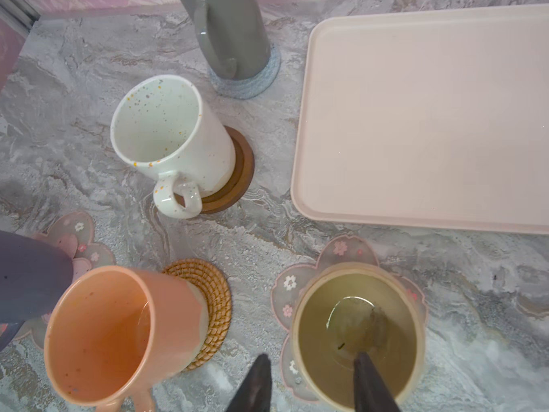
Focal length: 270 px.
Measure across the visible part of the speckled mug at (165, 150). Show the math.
Actual size: about 8.2 cm
Edges: (139, 171), (215, 114)
Size in the image = sqrt((215 - 139)^2 + (171 - 114)^2) = 95 px
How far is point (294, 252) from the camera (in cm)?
29.9
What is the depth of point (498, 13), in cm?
34.0
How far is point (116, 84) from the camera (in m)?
0.414
